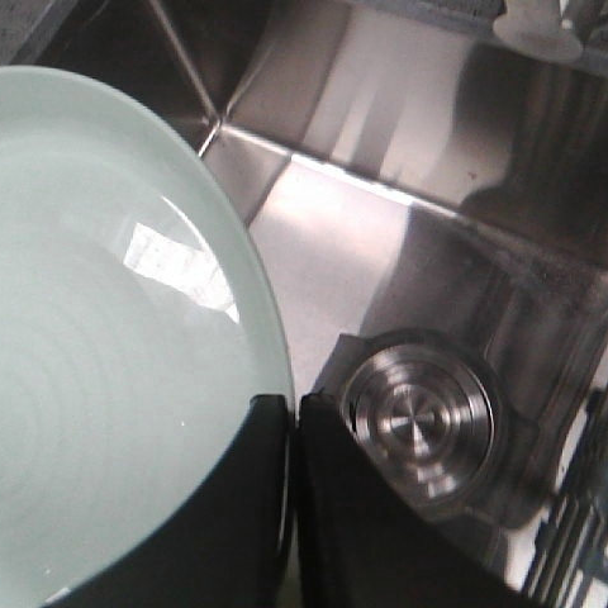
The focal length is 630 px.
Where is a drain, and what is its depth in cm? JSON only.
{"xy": [417, 404], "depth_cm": 48.9}
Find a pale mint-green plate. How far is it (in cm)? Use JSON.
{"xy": [88, 338], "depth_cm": 16.8}
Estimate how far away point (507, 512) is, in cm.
45.2
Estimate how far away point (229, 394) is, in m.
0.155
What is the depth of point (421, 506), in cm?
46.7
